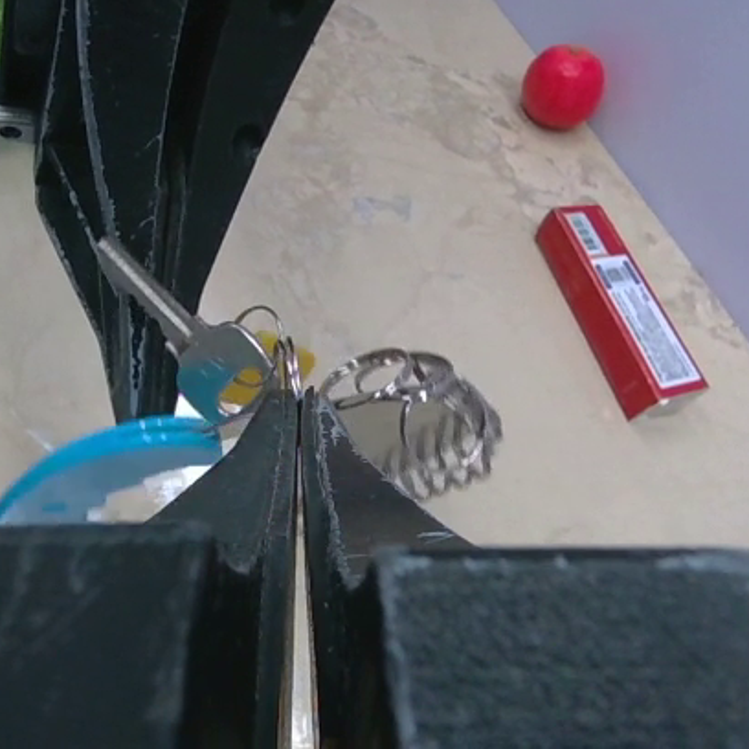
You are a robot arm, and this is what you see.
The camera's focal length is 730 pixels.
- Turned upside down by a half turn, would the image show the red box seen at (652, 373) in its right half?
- no
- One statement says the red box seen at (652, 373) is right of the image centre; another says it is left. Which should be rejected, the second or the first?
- the second
